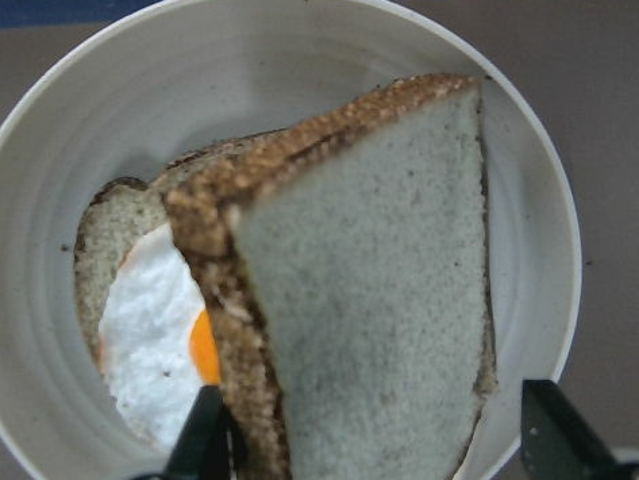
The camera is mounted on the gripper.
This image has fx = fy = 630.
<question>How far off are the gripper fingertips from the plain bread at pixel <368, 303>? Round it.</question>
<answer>3 cm.</answer>
